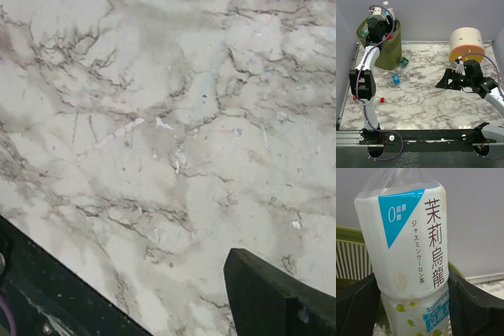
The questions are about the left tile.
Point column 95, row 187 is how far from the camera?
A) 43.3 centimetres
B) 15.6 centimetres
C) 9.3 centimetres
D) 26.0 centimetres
A
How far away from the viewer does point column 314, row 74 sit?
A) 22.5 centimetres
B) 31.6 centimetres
B
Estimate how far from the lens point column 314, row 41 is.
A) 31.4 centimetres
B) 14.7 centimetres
A
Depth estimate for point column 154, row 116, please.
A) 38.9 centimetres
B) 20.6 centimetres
A
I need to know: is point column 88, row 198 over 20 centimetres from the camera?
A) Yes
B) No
A
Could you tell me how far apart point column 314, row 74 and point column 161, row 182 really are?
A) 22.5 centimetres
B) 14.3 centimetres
B
